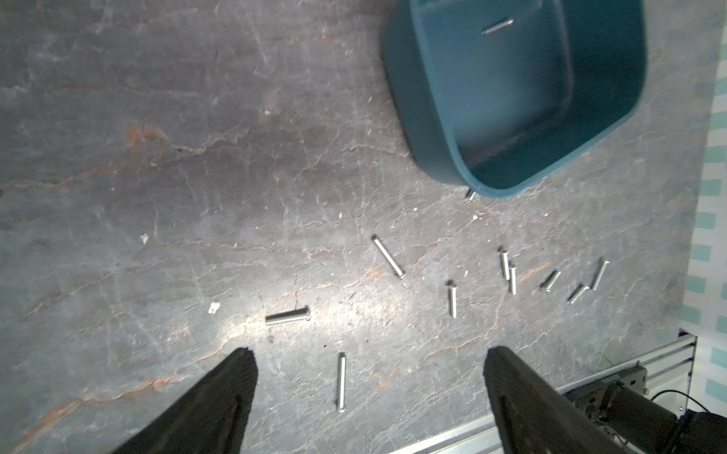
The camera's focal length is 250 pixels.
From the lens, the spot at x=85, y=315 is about 14.6 cm away.
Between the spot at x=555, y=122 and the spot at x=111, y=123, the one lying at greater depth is the spot at x=555, y=122.
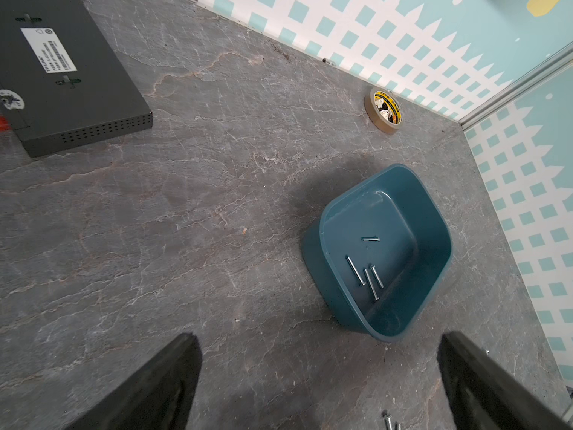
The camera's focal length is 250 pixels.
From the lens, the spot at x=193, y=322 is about 24.8 cm away.
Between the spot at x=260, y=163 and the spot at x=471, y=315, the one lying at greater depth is the spot at x=471, y=315.
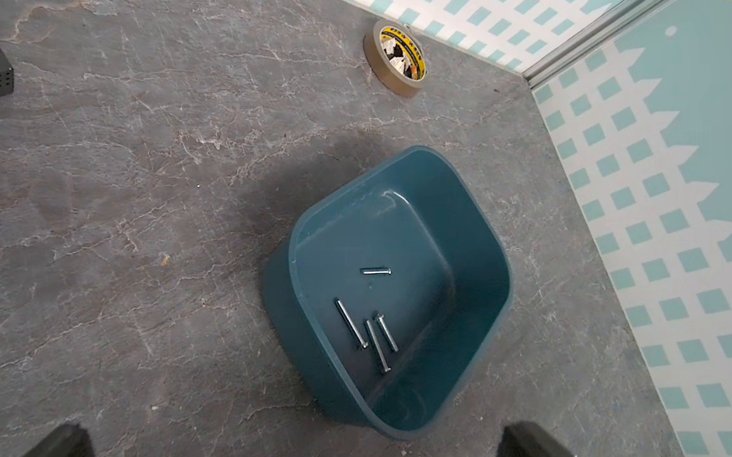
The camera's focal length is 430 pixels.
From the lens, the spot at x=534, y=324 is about 56.1 cm away.
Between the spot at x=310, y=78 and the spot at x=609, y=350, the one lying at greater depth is the spot at x=609, y=350.
